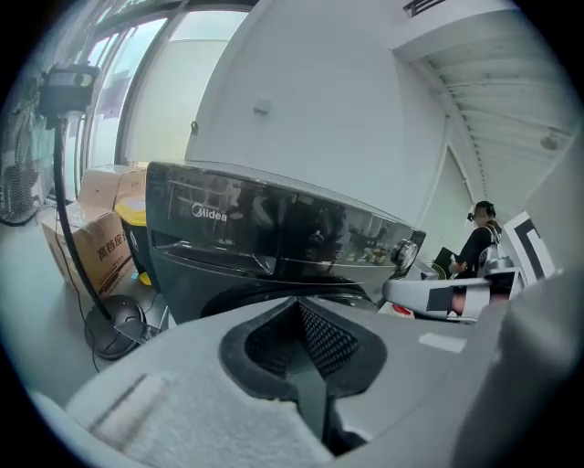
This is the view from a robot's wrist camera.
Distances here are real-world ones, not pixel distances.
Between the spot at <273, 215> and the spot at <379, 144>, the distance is 1.207 meters.
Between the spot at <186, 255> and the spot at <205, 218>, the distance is 0.069 meters.
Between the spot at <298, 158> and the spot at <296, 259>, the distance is 0.804 meters.
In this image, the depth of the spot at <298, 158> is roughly 0.817 meters.
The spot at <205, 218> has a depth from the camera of 0.147 meters.
